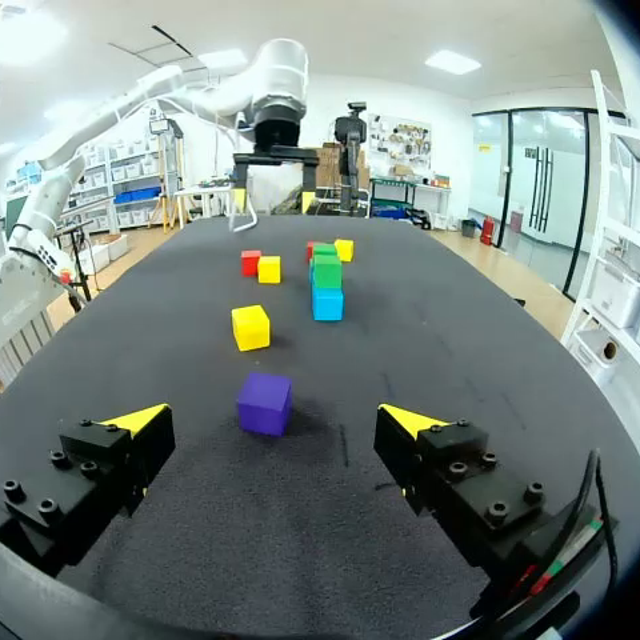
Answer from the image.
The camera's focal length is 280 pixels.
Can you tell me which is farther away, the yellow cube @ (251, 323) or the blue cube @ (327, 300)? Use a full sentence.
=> Between the blue cube @ (327, 300) and the yellow cube @ (251, 323), the one that lies farther from the camera is the blue cube.
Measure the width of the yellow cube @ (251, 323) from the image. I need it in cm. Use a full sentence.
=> The real width of the yellow cube @ (251, 323) is roughly 3.2 cm.
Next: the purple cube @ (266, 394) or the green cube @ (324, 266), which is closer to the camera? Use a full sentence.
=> In this photo, of the purple cube @ (266, 394) and the green cube @ (324, 266), the one closer to the camera is the purple cube.
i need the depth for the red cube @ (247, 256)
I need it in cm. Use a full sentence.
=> The camera sees the red cube @ (247, 256) at a depth of 41.6 cm.
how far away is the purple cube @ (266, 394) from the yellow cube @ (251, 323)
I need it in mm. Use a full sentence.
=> The straight-line distance between the yellow cube @ (251, 323) and the purple cube @ (266, 394) is 91 mm.
